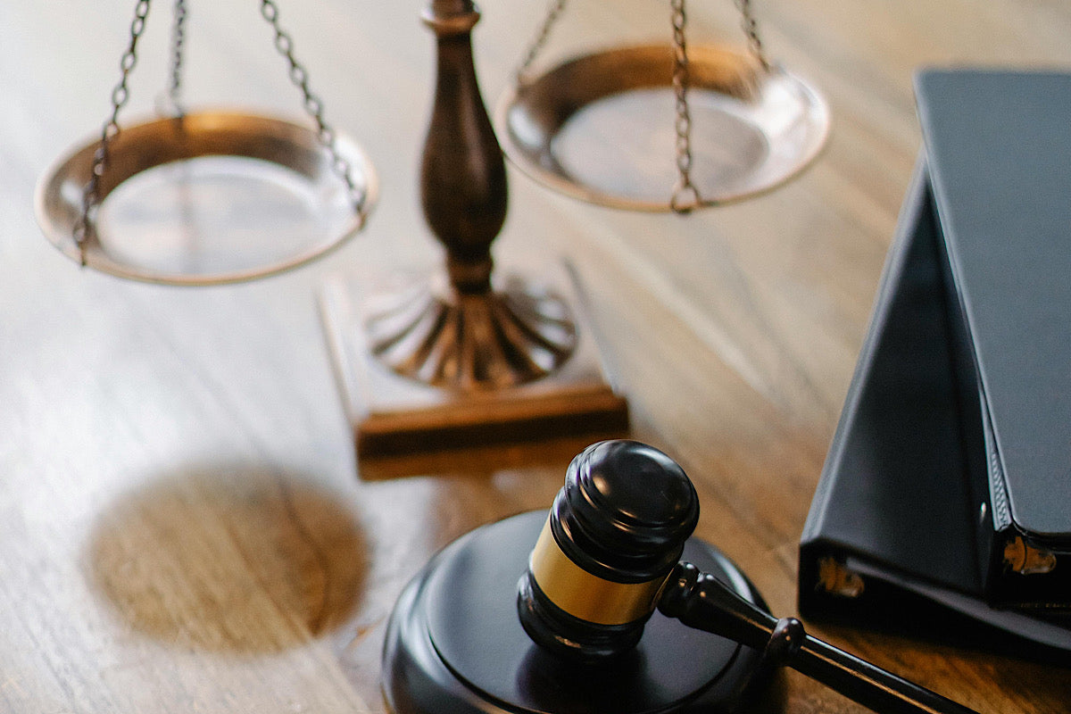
From the image, estimate how long the gold band on gavel really is. Use inches. Answer: roughly 1.6 inches
Find the distance between the scale pan at 205,198 and the camera. Use inches. Answer: roughly 29.6 inches
How long does the scale pan at 205,198 measure from end to end, in inches? Answer: roughly 5.3 inches
What's the camera's distance to the gavel head, in inches? Answer: roughly 22.1 inches
How far into the scene is the scale base at 451,410, counting from the camera, in inches? Answer: roughly 28.3 inches
